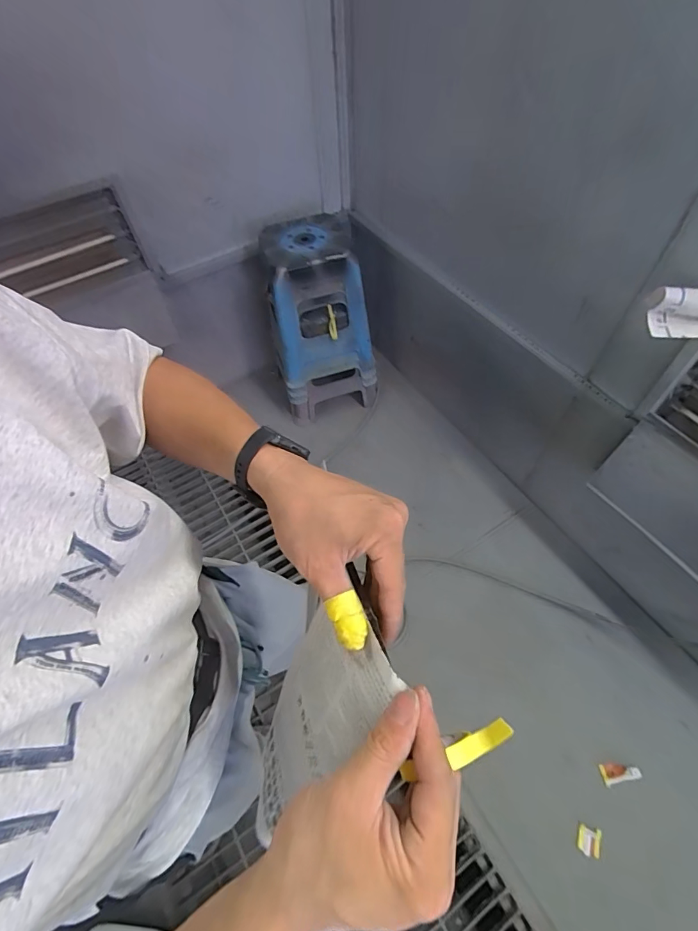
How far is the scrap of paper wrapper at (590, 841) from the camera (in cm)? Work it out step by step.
Endpoints: (589, 826), (589, 858)
Actual span ≈ 8.0 cm
Span in the image = 858 - 826 = 32 px
Focal length ≈ 420 px
Depth = focal length × actual span / span in the image = 420 × 8.0 / 32 = 105.0 cm
